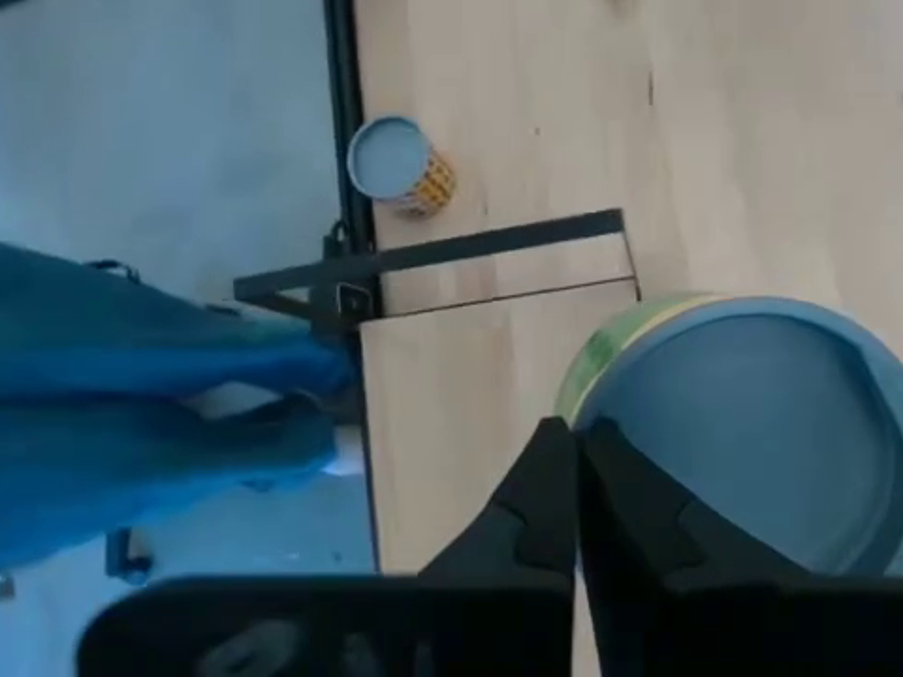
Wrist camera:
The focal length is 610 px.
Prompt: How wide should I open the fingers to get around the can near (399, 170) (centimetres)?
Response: around 5.9 cm

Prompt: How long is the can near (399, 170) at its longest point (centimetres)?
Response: around 8.2 cm

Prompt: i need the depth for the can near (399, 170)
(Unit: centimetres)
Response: around 43.6 cm

